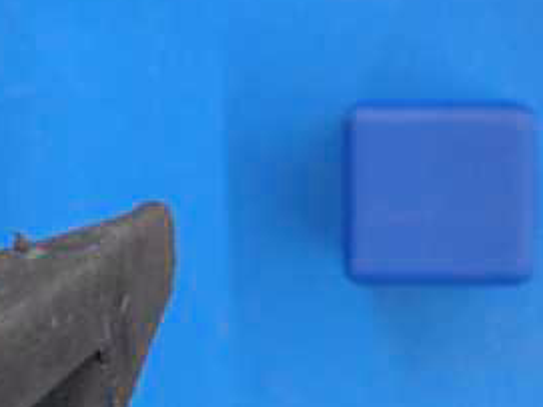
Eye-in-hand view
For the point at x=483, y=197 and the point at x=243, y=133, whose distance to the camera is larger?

The point at x=243, y=133.

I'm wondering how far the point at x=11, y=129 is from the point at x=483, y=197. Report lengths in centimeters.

11.9 centimeters.

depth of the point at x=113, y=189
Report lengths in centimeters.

31.2 centimeters.

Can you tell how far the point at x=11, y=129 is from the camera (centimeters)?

31.4 centimeters.

